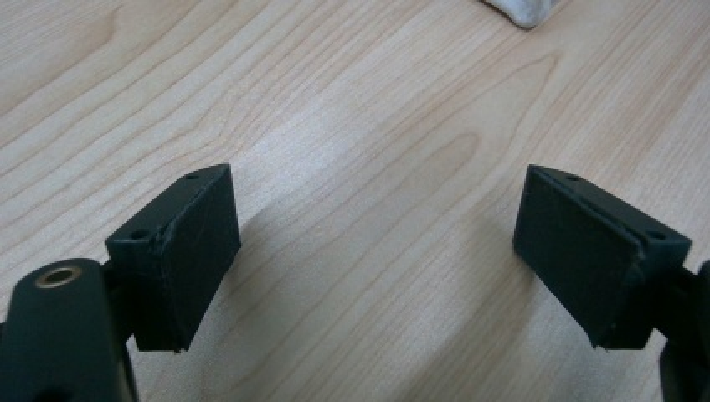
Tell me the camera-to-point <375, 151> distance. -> 4.9 inches
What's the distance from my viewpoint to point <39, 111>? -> 5.0 inches
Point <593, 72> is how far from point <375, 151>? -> 3.6 inches
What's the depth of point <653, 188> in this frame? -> 4.8 inches
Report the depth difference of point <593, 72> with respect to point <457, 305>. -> 1.3 inches
